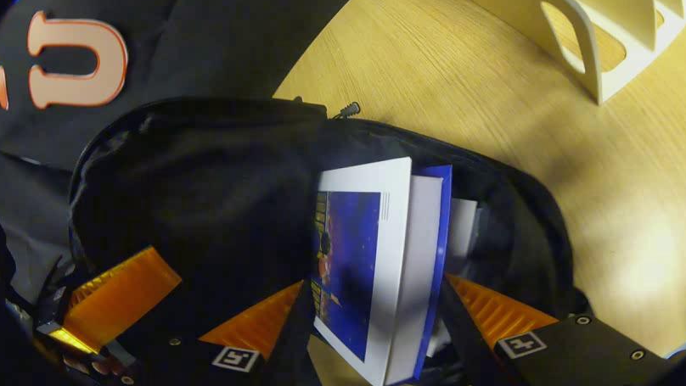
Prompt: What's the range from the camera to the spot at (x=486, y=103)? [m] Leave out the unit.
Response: 0.216

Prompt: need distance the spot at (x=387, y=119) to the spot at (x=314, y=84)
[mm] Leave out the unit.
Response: 220

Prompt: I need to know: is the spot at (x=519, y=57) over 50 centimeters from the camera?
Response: No

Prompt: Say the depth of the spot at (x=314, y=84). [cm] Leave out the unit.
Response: 46.0

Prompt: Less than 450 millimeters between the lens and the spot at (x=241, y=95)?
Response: No

